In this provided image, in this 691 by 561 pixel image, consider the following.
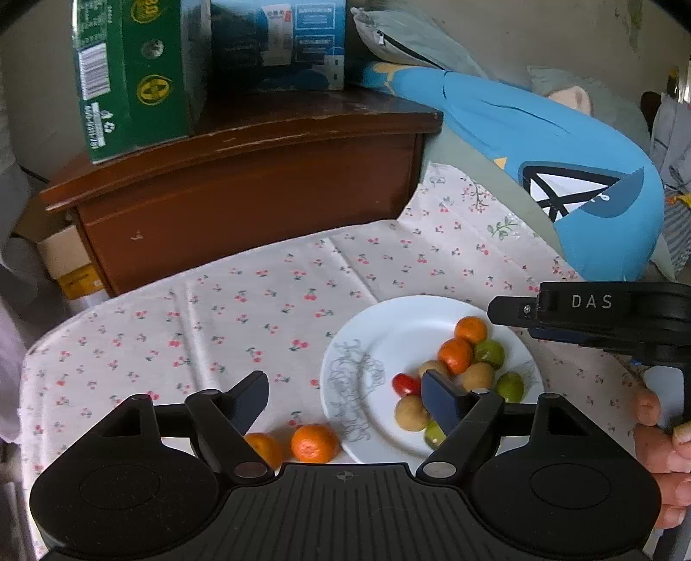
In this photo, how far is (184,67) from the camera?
0.22 m

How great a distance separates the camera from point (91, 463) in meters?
0.05

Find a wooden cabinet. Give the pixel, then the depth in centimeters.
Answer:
(259, 186), 34.9 centimeters

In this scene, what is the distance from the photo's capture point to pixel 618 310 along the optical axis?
0.10m

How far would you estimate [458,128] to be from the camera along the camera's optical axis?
355mm

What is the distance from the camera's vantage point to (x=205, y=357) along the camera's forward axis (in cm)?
28.8

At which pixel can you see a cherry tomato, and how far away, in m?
[406, 385], 0.254 m

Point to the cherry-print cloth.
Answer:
(216,324)

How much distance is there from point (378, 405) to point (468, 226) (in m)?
0.25

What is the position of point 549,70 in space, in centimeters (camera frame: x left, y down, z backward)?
(-66.8, -74.9, -69.7)

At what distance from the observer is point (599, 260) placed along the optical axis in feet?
0.78

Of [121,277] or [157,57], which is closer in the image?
[157,57]

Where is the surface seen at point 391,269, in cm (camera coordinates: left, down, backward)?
(-5.5, -3.5, -39.2)

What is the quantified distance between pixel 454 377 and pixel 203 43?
553mm

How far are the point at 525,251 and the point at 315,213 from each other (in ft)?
0.87

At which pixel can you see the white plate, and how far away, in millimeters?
(389, 324), 318 millimeters

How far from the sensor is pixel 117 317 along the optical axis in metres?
0.31

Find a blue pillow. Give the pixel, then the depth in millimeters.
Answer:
[562,173], 247 millimeters

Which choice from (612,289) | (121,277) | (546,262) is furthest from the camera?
(121,277)

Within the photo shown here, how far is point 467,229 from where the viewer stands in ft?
1.25

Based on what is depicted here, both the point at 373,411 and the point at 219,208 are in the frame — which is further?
the point at 219,208

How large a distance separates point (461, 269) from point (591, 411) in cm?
23.6
